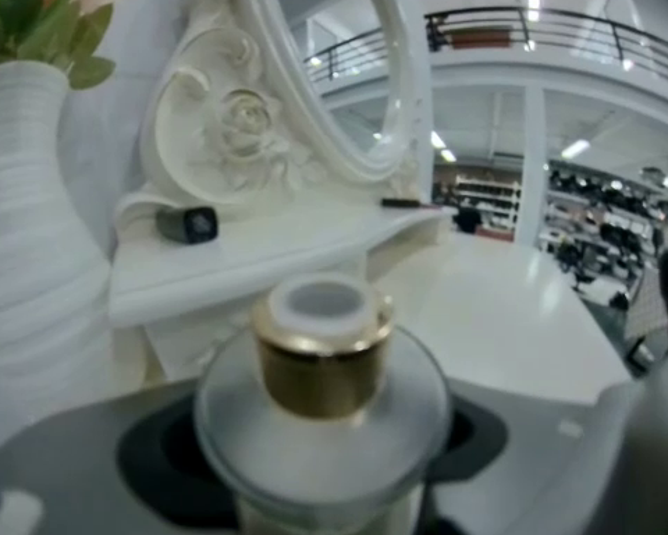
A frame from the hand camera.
Input: How far apart are the surface at (x=224, y=198) and the surface at (x=267, y=94) in real space, point to point (millimetres)? Digits only.
Output: 126
Input: Quick one: the surface at (x=224, y=198) or the surface at (x=407, y=303), which is farther out from the camera?
Output: surface at (x=407, y=303)
Input: Can you tell how far the surface at (x=334, y=262) is from the camera (millimetres)? Digits only.
Output: 119
